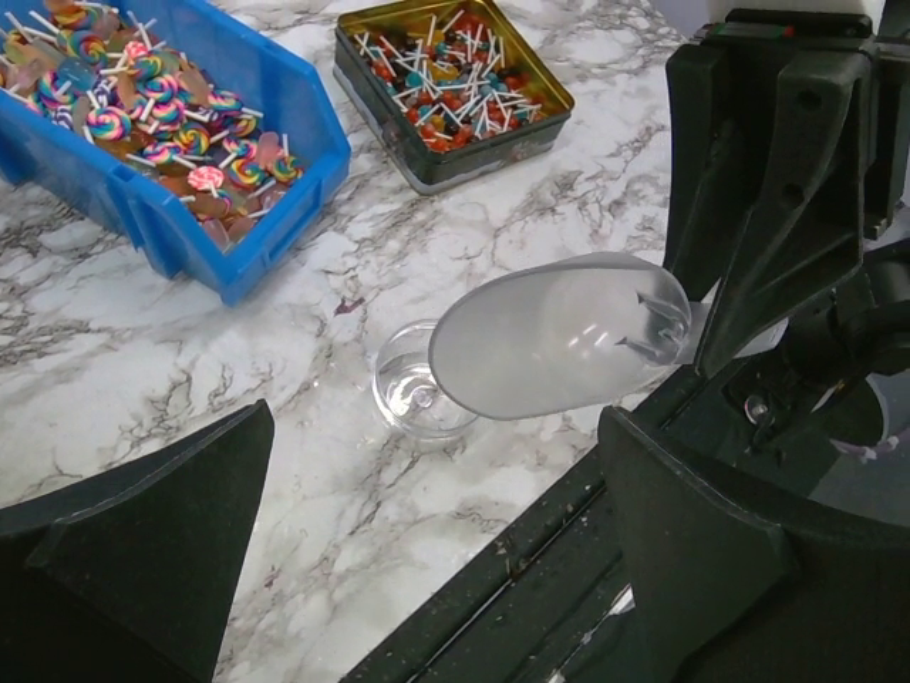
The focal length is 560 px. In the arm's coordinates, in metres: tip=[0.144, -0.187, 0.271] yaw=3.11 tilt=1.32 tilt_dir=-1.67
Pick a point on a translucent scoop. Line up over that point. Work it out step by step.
Translucent scoop: at (548, 335)
Where the gripper would land: (358, 534)
Offset right in the image ≈ 0.037 m
Offset up in the image ≈ 0.032 m
Image right, in the arm's axes = (cos(yaw), sin(yaw)) = (cos(3.11), sin(3.11)) = (-1.000, 0.032)
Image up, in the arm's axes = (-sin(yaw), cos(yaw)) = (-0.032, -1.000)
Move = offset right * image right + offset up * image up = 0.037 * (-1.000, 0.032) + 0.032 * (-0.032, -1.000) = (-0.038, -0.031) m
Target = tip + move = (0.144, -0.187) + (-0.038, -0.031) = (0.106, -0.218) m
Distance to move = sqrt((-0.038)^2 + (-0.031)^2) = 0.049 m
Lined up to begin with (within 0.02 m)? 0.049 >= 0.02, so no
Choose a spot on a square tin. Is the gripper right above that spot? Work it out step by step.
Square tin: at (428, 170)
Where the gripper would land: (358, 534)
Offset right in the image ≈ 0.034 m
Offset up in the image ≈ 0.292 m
Image right, in the arm's axes = (cos(yaw), sin(yaw)) = (cos(3.11), sin(3.11)) = (-1.000, 0.032)
Image up, in the arm's axes = (-sin(yaw), cos(yaw)) = (-0.032, -1.000)
Move = offset right * image right + offset up * image up = 0.034 * (-1.000, 0.032) + 0.292 * (-0.032, -1.000) = (-0.043, -0.291) m
Target = tip + move = (0.144, -0.187) + (-0.043, -0.291) = (0.101, -0.478) m
Distance to move = sqrt((-0.043)^2 + (-0.291)^2) = 0.294 m
Lined up (within 0.02 m)? 0.294 >= 0.02, so no
